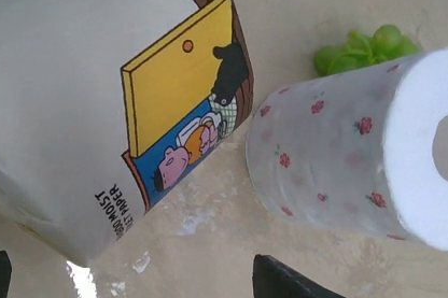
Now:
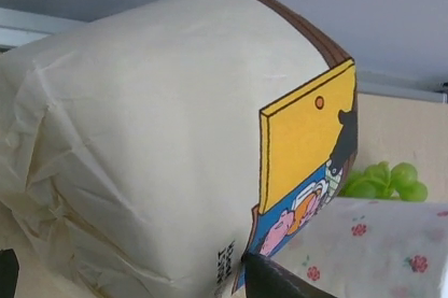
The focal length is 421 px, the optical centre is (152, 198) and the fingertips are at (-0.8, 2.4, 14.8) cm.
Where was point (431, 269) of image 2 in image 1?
[375, 127]
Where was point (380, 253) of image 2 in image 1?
[334, 124]
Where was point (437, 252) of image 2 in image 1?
[380, 109]
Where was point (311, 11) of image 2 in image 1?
out of view
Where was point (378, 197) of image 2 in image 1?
[354, 68]
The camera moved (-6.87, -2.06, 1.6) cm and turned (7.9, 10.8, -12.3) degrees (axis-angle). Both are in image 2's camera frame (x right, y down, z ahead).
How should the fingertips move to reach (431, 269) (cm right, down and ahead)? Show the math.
Same point in image 1: (375, 127)
Lens distortion: small
Corrected for the turn = (375, 127) rotated by (-7.9, -10.8, 12.3) degrees = (284, 225)
Shift in x = 284 − 431 = -147 px
Pixels from centre = 284 − 152 = 132 px
Depth = (focal length × move right − pixels from centre × move ahead) / shift = (421 × (-6.87) − 132 × 1.6) / (-147) = (-2892.27 − 211.2) / (-147) = -3103.47 / (-147) = 21.1 cm
Right of the camera ≈ 14.2 cm
Down from the camera ≈ 3.6 cm
Offset = (right, down, depth) − fingertips = (14.2, 3.6, 21.1) − (-0.8, 2.4, 14.8) = (15.0, 1.2, 6.3) cm
Would the fingertips close on that exact spot? no
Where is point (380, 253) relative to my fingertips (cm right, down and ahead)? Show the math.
Same point in image 1: (334, 124)
Lens distortion: small
Corrected for the turn = (334, 124) rotated by (-7.9, -10.8, 12.3) degrees = (250, 215)
Shift in x = 250 − 380 = -130 px
Pixels from centre = 250 − 152 = 98 px
Depth = (focal length × move right − pixels from centre × move ahead) / shift = (421 × (-6.87) − 98 × 1.6) / (-130) = (-2892.27 − 156.8) / (-130) = -3049.07 / (-130) = 23.5 cm
Right of the camera ≈ 12.9 cm
Down from the camera ≈ 3.1 cm
Offset = (right, down, depth) − fingertips = (12.9, 3.1, 23.5) − (-0.8, 2.4, 14.8) = (13.7, 0.7, 8.7) cm
Would the fingertips close on that exact spot? no
